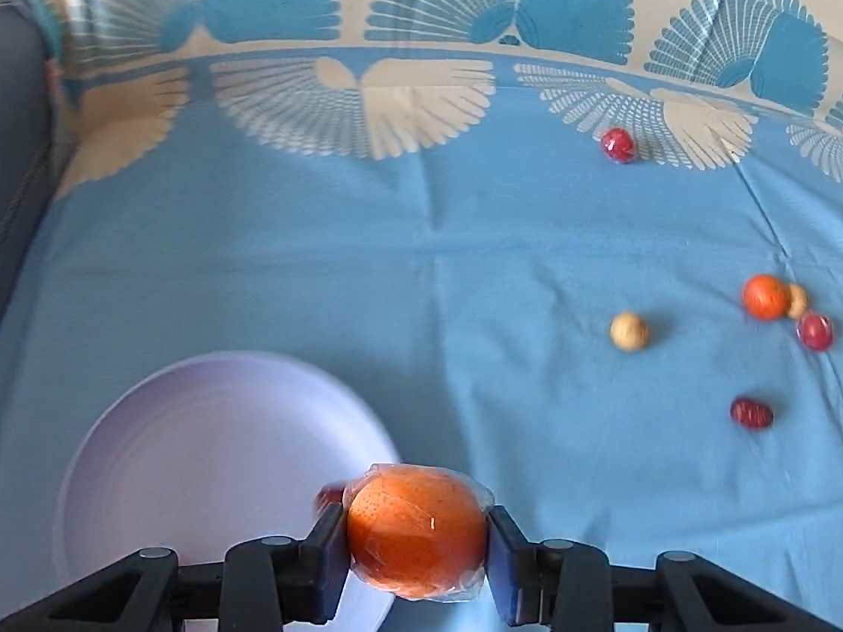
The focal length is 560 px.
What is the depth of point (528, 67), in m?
0.496
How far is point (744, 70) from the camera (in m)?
0.498
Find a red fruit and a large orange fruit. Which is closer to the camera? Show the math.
Red fruit: pixel (750, 411), depth: about 32.7 cm
Large orange fruit: pixel (413, 523), depth: about 12.4 cm
Depths: 12.4 < 32.7
Answer: large orange fruit
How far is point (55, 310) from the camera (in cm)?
34.5
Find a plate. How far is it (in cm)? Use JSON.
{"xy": [217, 452], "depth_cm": 30.5}
